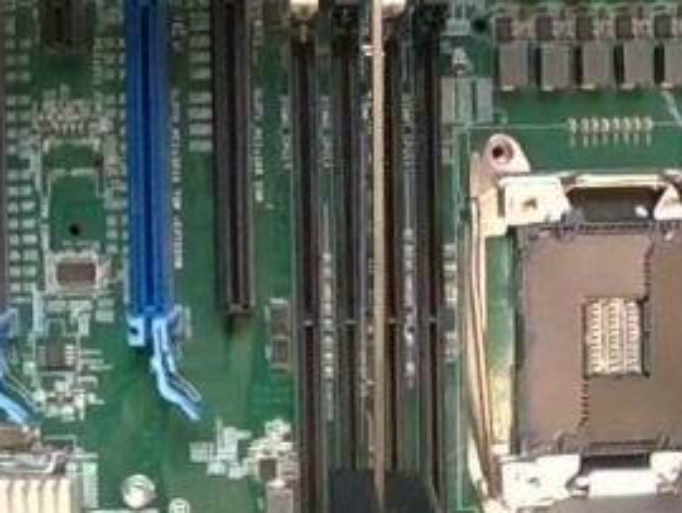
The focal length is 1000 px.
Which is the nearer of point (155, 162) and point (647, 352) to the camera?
point (155, 162)

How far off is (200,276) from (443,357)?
0.064 metres

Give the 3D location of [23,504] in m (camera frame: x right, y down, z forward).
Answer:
(-0.078, 0.060, 0.250)

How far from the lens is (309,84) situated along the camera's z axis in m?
0.245

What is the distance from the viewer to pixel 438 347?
0.834 ft

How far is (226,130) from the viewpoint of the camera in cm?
24.0

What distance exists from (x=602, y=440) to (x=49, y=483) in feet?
0.457

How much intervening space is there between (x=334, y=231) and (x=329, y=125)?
27 mm

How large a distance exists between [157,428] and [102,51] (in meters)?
0.096

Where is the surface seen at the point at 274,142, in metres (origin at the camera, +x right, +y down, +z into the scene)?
(-0.017, -0.029, 0.249)

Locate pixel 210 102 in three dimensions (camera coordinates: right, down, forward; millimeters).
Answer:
(-33, -39, 245)

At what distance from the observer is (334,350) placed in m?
0.255

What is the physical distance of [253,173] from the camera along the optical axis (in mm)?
249

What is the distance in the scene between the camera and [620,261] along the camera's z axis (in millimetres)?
258

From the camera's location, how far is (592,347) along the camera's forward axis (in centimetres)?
26.1

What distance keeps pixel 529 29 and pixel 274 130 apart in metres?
0.070

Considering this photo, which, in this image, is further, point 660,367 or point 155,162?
point 660,367

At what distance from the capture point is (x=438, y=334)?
0.254 meters

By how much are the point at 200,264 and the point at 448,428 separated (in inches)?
2.96

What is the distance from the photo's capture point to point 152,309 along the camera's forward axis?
24.1 centimetres
